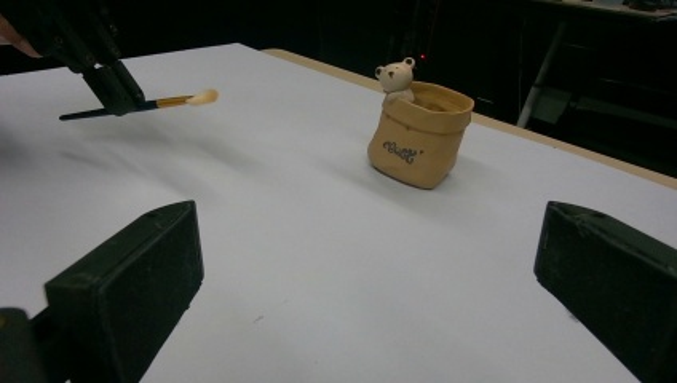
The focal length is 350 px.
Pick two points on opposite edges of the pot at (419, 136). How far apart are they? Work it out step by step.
Real size ≈ 9.9 cm
Edges: (392, 177), (427, 83)
Apparent size = √((427 − 392)² + (177 − 83)²) = 100 px
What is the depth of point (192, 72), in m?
0.532
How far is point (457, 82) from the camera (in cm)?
203.0
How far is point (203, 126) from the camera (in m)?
0.391
